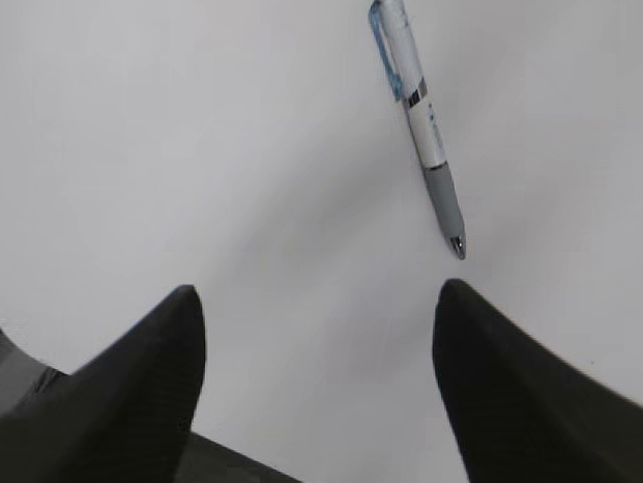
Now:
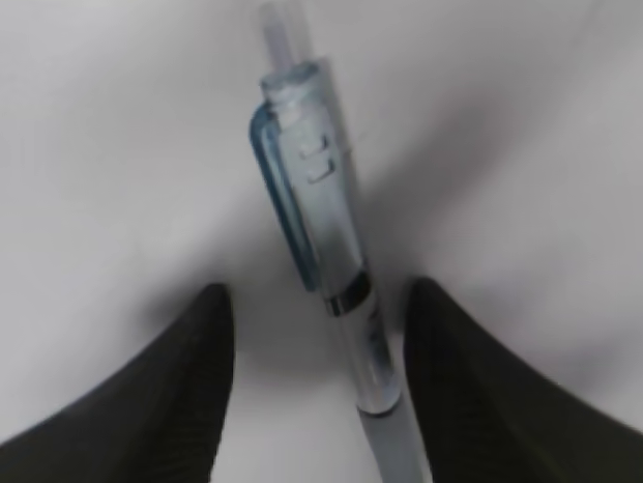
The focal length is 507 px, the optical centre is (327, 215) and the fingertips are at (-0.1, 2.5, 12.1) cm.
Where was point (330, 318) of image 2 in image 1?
[407, 113]
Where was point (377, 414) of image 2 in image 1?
[434, 167]
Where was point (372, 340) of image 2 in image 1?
[431, 119]
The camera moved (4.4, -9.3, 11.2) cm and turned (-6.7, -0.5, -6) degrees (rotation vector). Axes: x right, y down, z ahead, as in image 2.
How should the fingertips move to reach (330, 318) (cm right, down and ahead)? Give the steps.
Match in image 1: (407, 113)
Lens distortion: small
Corrected for the turn = (407, 113) rotated by (6.7, 0.5, 6) degrees = (428, 59)
Shift in y = 59 - 318 = -259 px
Pixels from centre = 59 - 215 = -156 px
Depth = (focal length · move down - pixels from centre · move ahead) / shift = (507 · (-9.3) - (-156) · 11.2) / (-259) = (-4715.1 - (-1747.2)) / (-259) = -2967.9 / (-259) = 11.5 cm
Right of the camera = (x - centre x) · depth / focal length = (330 - 327) · 11.5 / 507 = 0.1 cm
Down from the camera = (y - centre y) · depth / focal length = (318 - 215) · 11.5 / 507 = 2.3 cm
Offset = (right, down, depth) - fingertips = (0.1, 2.3, 11.5) - (-0.1, 2.5, 12.1) = (0.2, -0.2, -0.6) cm
Between the fingers? yes
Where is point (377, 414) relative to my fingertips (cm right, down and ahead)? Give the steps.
Match in image 1: (434, 167)
Lens distortion: small
Corrected for the turn = (434, 167) rotated by (6.7, 0.5, 6) degrees = (448, 118)
Shift in y = 118 - 414 = -296 px
Pixels from centre = 118 - 215 = -97 px
Depth = (focal length · move down - pixels from centre · move ahead) / shift = (507 · (-9.3) - (-97) · 11.2) / (-296) = (-4715.1 - (-1086.4)) / (-296) = -3628.7 / (-296) = 12.3 cm
Right of the camera = (x - centre x) · depth / focal length = (377 - 327) · 12.3 / 507 = 1.2 cm
Down from the camera = (y - centre y) · depth / focal length = (414 - 215) · 12.3 / 507 = 4.8 cm
Offset = (right, down, depth) - fingertips = (1.2, 4.8, 12.3) - (-0.1, 2.5, 12.1) = (1.3, 2.3, 0.2) cm
Between the fingers? no
